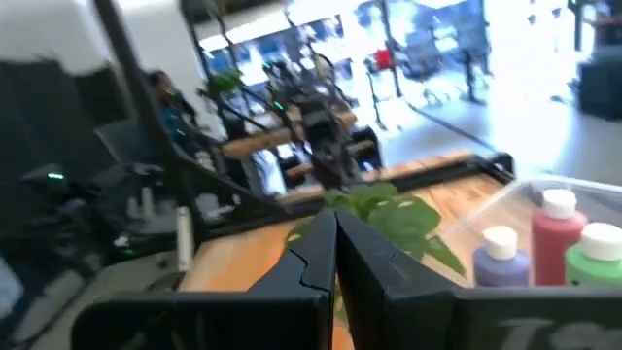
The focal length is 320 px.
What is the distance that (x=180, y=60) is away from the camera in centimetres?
429.3

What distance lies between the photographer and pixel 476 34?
4213 millimetres

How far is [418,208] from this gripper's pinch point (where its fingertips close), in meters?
0.26

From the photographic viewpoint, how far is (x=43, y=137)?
8.371 feet

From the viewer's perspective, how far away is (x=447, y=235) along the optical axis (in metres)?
0.35

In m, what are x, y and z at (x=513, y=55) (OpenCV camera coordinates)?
(2.743, -1.572, 4.206)

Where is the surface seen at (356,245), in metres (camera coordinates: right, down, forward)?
(0.012, 0.018, 0.078)

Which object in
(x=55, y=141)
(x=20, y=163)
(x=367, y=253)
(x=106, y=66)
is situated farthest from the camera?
(x=106, y=66)

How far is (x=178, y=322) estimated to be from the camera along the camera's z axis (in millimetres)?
34

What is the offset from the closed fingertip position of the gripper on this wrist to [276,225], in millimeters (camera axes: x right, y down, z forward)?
(-93, 112, 690)

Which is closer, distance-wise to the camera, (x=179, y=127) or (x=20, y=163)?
(x=179, y=127)

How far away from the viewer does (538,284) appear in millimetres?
376

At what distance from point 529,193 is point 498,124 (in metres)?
3.55

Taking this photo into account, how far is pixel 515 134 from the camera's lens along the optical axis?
10.060ft

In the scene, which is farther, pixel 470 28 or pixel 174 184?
pixel 470 28

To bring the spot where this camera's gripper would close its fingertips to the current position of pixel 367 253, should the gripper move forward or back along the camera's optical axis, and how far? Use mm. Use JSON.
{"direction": "back", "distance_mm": 36}

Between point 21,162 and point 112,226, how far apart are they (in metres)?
2.31

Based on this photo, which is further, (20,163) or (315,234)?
(20,163)

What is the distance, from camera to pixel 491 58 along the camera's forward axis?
4276 mm

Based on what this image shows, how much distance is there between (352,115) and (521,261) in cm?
151.5

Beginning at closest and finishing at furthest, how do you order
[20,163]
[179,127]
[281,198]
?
[281,198]
[179,127]
[20,163]

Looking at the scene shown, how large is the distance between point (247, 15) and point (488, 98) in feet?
12.08

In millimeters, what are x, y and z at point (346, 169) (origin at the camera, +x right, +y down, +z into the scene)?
(70, -6, 597)

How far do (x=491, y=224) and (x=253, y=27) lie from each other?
5.10 meters

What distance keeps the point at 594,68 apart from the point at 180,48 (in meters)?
4.61

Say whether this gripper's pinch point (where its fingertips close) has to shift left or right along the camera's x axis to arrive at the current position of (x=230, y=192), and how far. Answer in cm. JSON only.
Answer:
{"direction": "left", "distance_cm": 20.2}

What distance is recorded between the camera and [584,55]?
119.03 inches
